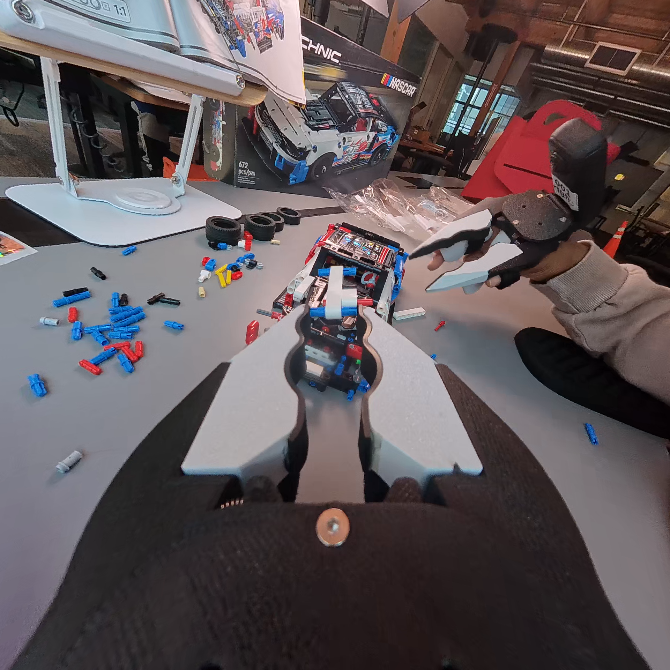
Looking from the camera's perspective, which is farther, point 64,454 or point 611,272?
point 611,272

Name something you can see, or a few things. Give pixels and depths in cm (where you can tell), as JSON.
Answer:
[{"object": "white beam assembly", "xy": [337, 290], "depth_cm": 15.0}, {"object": "partly built race car", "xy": [357, 261]}, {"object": "white stand", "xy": [119, 214], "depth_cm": 34.5}]

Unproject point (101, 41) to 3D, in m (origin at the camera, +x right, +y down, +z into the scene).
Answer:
(-0.192, -0.241, 0.231)

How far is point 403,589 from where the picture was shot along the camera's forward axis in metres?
0.043

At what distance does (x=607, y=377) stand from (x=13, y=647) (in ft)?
1.693

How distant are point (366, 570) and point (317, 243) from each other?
1.106ft

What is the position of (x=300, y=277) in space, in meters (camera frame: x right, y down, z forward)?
(-0.033, -0.056, 0.272)

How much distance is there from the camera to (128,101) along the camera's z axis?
1412mm

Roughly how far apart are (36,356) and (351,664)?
0.249m

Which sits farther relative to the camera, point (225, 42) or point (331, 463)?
point (225, 42)

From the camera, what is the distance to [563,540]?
0.052 metres

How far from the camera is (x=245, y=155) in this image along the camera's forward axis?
52.0cm

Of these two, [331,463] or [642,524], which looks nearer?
[331,463]

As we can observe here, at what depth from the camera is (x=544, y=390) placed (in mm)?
319

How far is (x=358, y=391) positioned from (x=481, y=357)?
183 millimetres

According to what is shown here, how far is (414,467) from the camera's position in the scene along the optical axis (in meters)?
0.064

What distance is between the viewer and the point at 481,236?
0.331 m

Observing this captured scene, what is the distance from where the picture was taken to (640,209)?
4.640 metres
